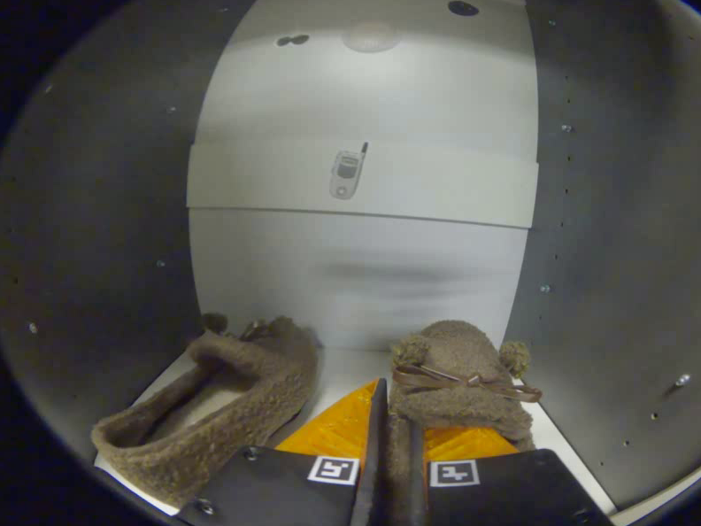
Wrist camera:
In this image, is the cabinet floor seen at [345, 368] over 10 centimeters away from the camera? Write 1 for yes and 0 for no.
1
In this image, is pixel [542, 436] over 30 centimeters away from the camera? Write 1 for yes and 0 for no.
0
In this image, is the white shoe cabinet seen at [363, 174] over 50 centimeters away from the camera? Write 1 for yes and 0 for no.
0
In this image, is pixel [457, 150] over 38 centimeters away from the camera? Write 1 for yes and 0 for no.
0
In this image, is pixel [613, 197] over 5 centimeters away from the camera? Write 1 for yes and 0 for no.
1
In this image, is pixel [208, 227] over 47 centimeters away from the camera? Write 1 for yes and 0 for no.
0
